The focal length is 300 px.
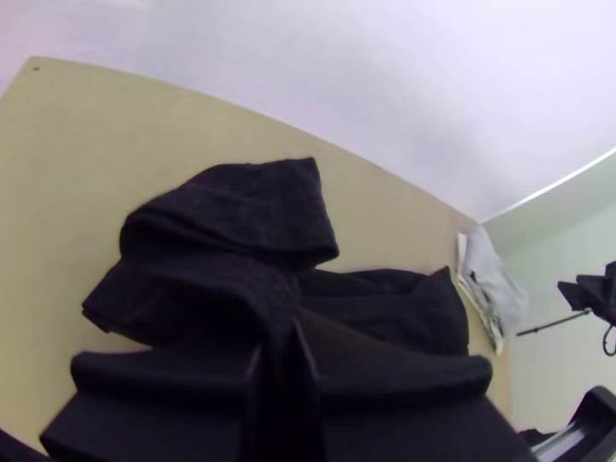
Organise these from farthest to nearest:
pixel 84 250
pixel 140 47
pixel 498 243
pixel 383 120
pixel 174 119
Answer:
pixel 498 243 → pixel 383 120 → pixel 140 47 → pixel 174 119 → pixel 84 250

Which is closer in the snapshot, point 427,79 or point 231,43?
point 231,43

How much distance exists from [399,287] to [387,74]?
0.379 meters

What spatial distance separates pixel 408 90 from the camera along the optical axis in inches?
20.42

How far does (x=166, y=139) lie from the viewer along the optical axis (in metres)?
0.289

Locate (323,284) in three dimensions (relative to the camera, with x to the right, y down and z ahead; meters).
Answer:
(0.019, 0.062, 0.338)

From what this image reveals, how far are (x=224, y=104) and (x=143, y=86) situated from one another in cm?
11.4

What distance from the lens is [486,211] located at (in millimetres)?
1087

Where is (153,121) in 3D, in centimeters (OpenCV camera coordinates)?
(-17.2, -12.7, 28.6)

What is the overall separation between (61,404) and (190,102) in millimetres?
358

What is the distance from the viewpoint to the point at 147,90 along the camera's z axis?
0.293 meters

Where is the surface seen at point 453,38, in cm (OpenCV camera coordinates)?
(27.2, -34.4, 40.0)

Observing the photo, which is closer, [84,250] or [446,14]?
[84,250]

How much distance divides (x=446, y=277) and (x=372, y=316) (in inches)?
8.63

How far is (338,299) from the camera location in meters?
0.345

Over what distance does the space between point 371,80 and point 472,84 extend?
0.764 feet

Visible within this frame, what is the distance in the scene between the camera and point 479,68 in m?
0.460

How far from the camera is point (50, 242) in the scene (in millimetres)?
178

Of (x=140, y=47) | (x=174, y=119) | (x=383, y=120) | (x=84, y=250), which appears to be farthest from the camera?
(x=383, y=120)

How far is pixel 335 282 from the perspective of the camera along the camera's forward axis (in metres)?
0.348

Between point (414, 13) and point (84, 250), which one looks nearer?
point (84, 250)

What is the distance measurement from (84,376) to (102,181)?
0.846 ft

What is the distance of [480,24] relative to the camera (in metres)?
0.363
